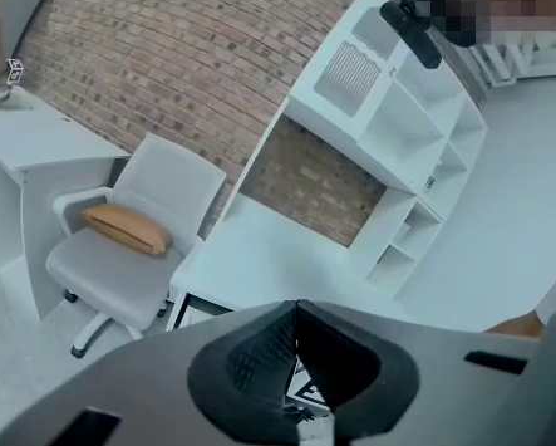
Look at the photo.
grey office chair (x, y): [133, 249]
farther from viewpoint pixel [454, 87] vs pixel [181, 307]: Pixel [454, 87]
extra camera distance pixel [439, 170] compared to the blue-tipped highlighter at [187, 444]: Blue-tipped highlighter not found
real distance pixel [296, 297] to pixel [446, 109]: 1.150 metres
